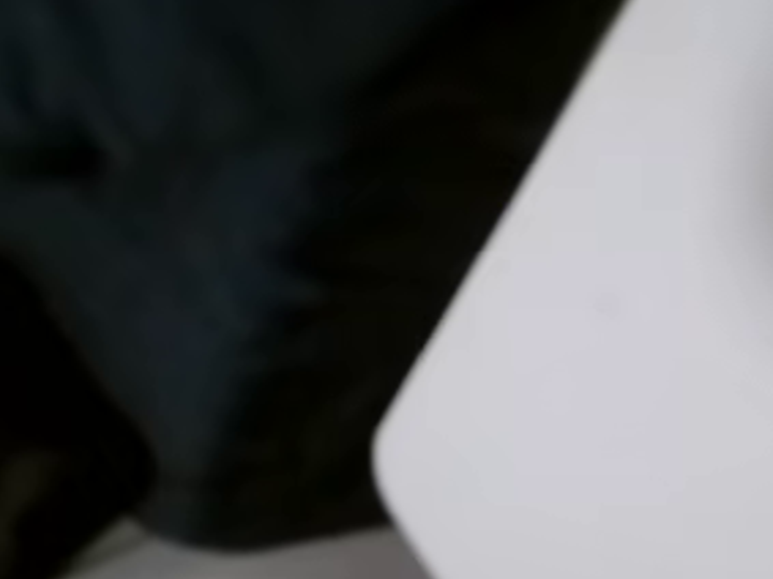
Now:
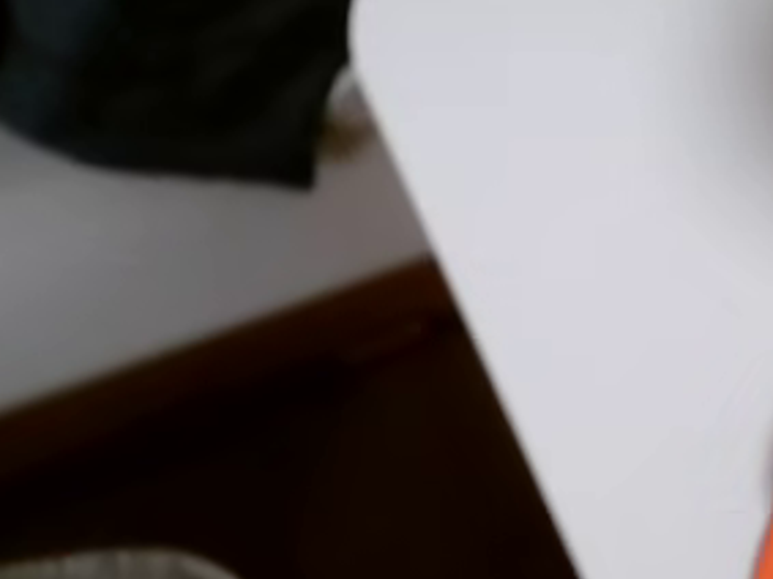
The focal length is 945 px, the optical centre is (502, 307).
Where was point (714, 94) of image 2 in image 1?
[626, 504]
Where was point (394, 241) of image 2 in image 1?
hidden
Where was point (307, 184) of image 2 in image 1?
hidden
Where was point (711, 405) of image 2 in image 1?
out of view
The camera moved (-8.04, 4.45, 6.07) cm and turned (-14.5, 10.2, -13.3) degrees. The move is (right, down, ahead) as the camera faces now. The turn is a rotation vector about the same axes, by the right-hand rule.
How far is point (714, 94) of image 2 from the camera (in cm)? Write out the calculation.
Match in image 1: (626, 504)
Lens distortion: small
Corrected for the turn = (626, 504) rotated by (14.5, -10.2, 13.3) degrees = (437, 266)
Disparity in x = 437 - 714 = -277 px
Pixels from centre = 437 - 502 = -65 px
Depth = (focal length * move right - pixels from centre * move ahead) / disparity = (945 * (-8.04) - (-65) * 6.07) / (-277) = (-7597.8 - (-394.55)) / (-277) = -7203.25 / (-277) = 26.0 cm
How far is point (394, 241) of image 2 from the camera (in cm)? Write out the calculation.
Match in image 1: hidden, so can't triangulate
Depth by eye ≈ 83.8 cm
